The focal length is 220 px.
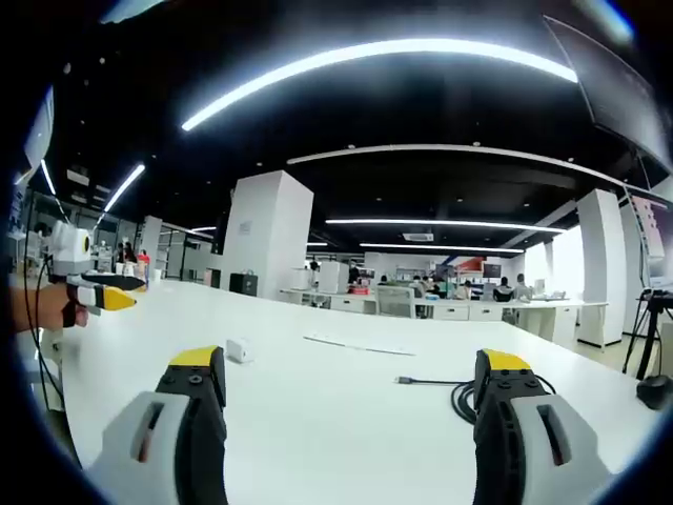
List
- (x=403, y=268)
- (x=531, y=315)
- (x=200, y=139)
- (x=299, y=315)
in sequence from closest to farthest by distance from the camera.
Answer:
(x=299, y=315) < (x=531, y=315) < (x=200, y=139) < (x=403, y=268)

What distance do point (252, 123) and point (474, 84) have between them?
103.55 inches

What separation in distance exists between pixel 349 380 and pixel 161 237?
7779mm

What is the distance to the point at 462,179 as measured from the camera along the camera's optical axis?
318.3 cm

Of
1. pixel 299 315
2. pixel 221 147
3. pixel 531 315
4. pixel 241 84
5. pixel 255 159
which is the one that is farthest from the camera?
pixel 255 159

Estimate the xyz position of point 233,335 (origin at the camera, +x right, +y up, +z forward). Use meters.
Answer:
(-0.290, -0.198, 0.480)

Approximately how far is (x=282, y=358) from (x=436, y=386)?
28.7 cm

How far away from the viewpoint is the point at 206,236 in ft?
18.884

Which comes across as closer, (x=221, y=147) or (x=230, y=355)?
(x=230, y=355)

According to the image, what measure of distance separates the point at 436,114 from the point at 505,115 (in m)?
0.841

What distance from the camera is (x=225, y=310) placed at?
76.2 centimetres

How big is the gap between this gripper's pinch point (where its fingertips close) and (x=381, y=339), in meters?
0.529

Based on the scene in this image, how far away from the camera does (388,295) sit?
2268 mm

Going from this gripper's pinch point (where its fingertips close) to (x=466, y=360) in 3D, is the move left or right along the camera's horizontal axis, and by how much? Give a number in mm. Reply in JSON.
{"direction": "right", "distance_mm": 249}

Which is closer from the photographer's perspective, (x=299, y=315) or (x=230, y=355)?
(x=230, y=355)

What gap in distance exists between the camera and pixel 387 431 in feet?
0.588

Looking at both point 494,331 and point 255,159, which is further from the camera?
point 255,159

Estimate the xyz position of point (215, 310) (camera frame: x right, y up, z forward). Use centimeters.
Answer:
(-51.9, -21.0, 72.8)

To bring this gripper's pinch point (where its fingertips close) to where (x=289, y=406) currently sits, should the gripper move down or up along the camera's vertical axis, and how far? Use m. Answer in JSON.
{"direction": "down", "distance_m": 0.127}

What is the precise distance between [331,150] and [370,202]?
1797mm

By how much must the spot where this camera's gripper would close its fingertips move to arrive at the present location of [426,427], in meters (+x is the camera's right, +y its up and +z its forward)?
(0.075, -0.135, 0.054)

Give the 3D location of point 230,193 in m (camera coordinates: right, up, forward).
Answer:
(-2.410, 1.293, 3.935)

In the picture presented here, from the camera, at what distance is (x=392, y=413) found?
218 millimetres

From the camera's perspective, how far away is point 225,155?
2896mm

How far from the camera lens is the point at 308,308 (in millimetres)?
1185

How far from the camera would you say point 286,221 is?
348.6 cm

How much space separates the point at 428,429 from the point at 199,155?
162.33 inches
